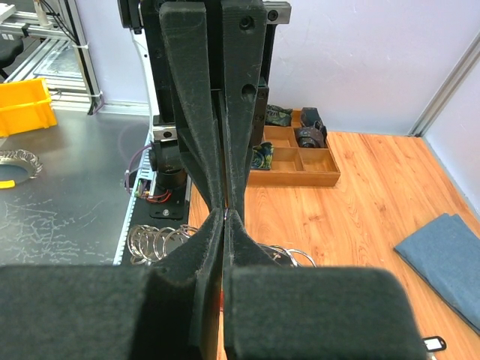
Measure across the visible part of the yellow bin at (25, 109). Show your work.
Physical span ≈ 13.1 cm
Opposite edges: (18, 81), (28, 130)
Span in the image = √((28 − 18)² + (130 − 81)²) = 50 px
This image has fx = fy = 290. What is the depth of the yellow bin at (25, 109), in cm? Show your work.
Distance = focal length × physical span / span in the image = 290 × 13.1 / 50 = 76.0 cm
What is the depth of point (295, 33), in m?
0.737
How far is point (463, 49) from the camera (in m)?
0.777
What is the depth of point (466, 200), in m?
0.759
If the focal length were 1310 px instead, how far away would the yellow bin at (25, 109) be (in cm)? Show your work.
Distance = focal length × physical span / span in the image = 1310 × 13.1 / 50 = 343.2 cm
